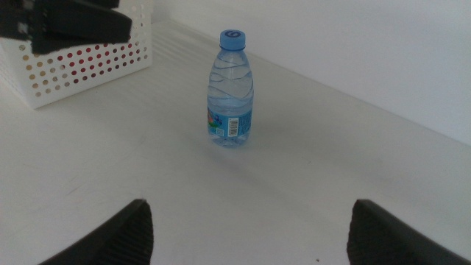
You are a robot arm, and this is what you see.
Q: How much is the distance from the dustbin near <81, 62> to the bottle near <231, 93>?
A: Roughly 28.2cm
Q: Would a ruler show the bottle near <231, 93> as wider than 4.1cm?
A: Yes
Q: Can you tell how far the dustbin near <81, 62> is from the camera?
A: Roughly 54.7cm
